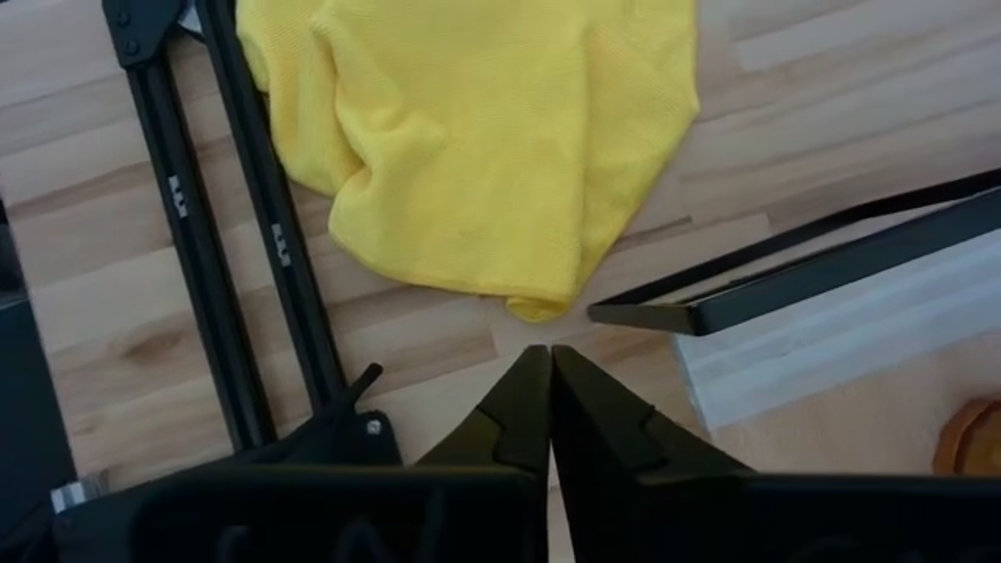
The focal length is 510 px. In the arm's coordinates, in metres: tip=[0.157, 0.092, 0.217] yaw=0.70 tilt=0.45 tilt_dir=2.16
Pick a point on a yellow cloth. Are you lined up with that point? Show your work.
Yellow cloth: at (485, 141)
Spot straight below the gripper: (501, 349)
Offset right in the picture ~ -0.012 m
Offset up in the picture ~ 0.139 m
Picture right, in the arm's axes = (cos(yaw), sin(yaw)) = (cos(0.70), sin(0.70)) = (0.765, 0.644)
Picture up, in the arm's axes = (-sin(yaw), cos(yaw)) = (-0.644, 0.765)
Move = offset right * picture right + offset up * picture up = -0.012 * (0.765, 0.644) + 0.139 * (-0.644, 0.765) = (-0.099, 0.099) m
New position = tip + move = (0.157, 0.092) + (-0.099, 0.099) = (0.058, 0.191) m
Length of the move = sqrt((-0.099)**2 + 0.099**2) = 0.140 m
Lined up (within 0.02 m)? 0.140 >= 0.02, so no
